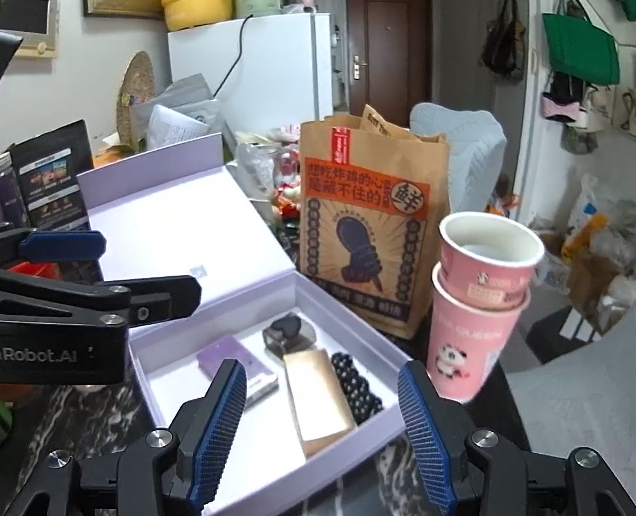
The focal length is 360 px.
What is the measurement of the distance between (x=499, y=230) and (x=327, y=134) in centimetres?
18.7

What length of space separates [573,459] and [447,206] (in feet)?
1.015

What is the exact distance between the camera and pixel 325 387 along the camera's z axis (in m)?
0.309

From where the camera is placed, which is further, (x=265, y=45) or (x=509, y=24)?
(x=509, y=24)

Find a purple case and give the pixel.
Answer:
(221,353)

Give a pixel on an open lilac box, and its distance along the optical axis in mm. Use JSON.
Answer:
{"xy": [266, 487], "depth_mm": 212}

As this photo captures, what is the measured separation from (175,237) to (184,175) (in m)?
0.120

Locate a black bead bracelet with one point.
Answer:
[356,389]

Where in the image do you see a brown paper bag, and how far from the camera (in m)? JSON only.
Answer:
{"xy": [370, 219], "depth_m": 0.370}

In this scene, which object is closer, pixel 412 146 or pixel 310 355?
pixel 412 146

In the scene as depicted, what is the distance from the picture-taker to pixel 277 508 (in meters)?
0.233

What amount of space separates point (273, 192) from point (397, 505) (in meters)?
0.495

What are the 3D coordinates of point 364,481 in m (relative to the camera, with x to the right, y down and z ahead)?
(0.040, 0.189, 0.263)

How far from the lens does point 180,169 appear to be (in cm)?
49.4

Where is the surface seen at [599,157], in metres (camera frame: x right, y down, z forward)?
(1.630, -0.607, 1.579)

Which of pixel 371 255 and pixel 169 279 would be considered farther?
pixel 371 255

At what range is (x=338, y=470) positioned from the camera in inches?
10.30

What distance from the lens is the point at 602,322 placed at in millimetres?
1173

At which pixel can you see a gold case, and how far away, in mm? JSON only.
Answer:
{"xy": [318, 402], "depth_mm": 294}

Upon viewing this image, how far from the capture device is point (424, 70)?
3417 mm

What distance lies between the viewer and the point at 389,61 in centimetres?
338.0

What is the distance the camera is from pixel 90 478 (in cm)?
6.2
